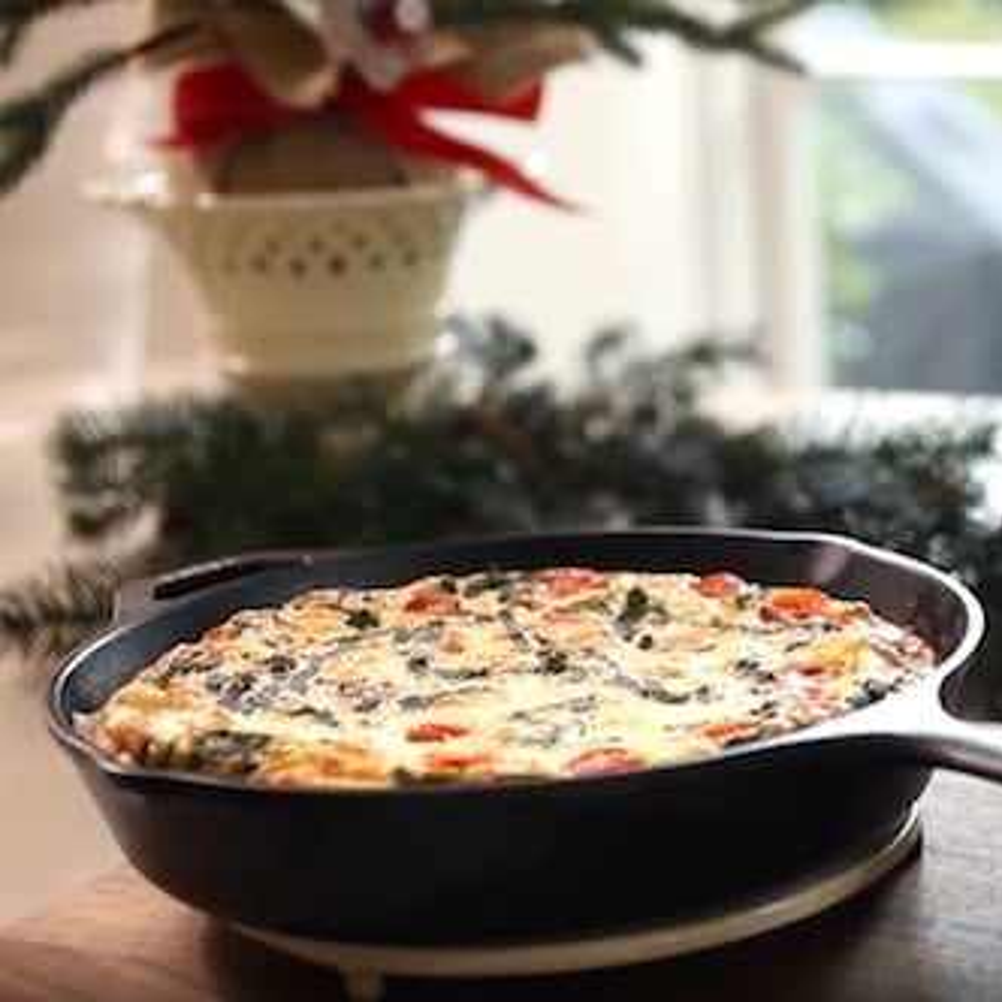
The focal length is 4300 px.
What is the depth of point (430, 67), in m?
2.111
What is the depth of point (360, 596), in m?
1.668
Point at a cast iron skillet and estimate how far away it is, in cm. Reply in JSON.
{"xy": [580, 819], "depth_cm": 141.5}
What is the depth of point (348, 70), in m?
2.099
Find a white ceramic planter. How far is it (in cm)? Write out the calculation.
Location: (312, 282)
Opposite edges: (95, 197), (445, 303)
Size in pixels = sqrt((445 - 95)**2 + (303 - 197)**2) = 366 px
Real size ~ 18.1 cm
Depth = focal length * real size / size in pixels = 4300 * 18.1 / 366 = 212.7 cm
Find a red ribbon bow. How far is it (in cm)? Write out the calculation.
Location: (369, 107)
Opposite edges: (173, 98), (532, 119)
Size in pixels = sqrt((532 - 173)**2 + (119 - 98)**2) = 360 px
Real size ~ 17.7 cm
Depth = focal length * real size / size in pixels = 4300 * 17.7 / 360 = 211.4 cm
